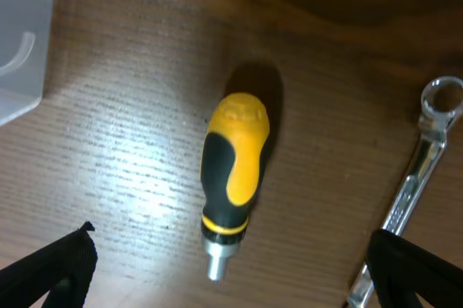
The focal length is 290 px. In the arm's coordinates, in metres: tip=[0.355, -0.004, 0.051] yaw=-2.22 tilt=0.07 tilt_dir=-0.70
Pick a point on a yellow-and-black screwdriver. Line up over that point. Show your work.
Yellow-and-black screwdriver: at (235, 154)
Spot straight below the gripper: (228, 197)
Offset right in the picture ≈ 0.004 m
Offset up in the picture ≈ 0.022 m
Picture right, in the arm's axes = (cos(yaw), sin(yaw)) = (cos(-2.22), sin(-2.22)) = (-0.605, -0.797)
Picture up, in the arm's axes = (-sin(yaw), cos(yaw)) = (0.797, -0.605)
Move = offset right × picture right + offset up × picture up = 0.004 × (-0.605, -0.797) + 0.022 × (0.797, -0.605) = (0.015, -0.016) m
New position = tip + move = (0.355, -0.004) + (0.015, -0.016) = (0.370, -0.020) m
Length of the move = √(0.015² + (-0.016)²) = 0.022 m
Already lined up (within 0.02 m)? 0.022 ≥ 0.02, so no
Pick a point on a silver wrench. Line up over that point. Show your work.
Silver wrench: at (437, 120)
Spot straight below the gripper: (228, 197)
Offset right in the picture ≈ 0.104 m
Offset up in the picture ≈ 0.030 m
Picture right, in the arm's axes = (cos(yaw), sin(yaw)) = (cos(-2.22), sin(-2.22)) = (-0.605, -0.797)
Picture up, in the arm's axes = (-sin(yaw), cos(yaw)) = (0.797, -0.605)
Move = offset right × picture right + offset up × picture up = 0.104 × (-0.605, -0.797) + 0.030 × (0.797, -0.605) = (-0.039, -0.101) m
New position = tip + move = (0.355, -0.004) + (-0.039, -0.101) = (0.316, -0.105) m
Length of the move = √((-0.039)² + (-0.101)²) = 0.108 m
Already lined up (within 0.02 m)? 0.108 ≥ 0.02, so no
